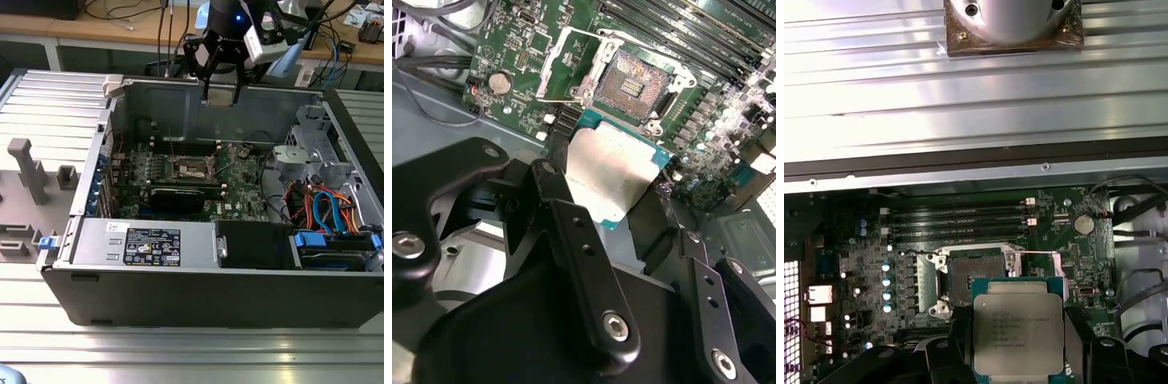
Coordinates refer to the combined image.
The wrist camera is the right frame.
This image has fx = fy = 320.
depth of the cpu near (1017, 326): 14.7 centimetres.
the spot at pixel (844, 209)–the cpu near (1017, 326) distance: 25.6 centimetres.
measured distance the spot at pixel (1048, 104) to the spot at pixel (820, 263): 29.8 centimetres.
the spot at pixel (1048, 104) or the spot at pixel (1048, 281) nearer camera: The spot at pixel (1048, 281).
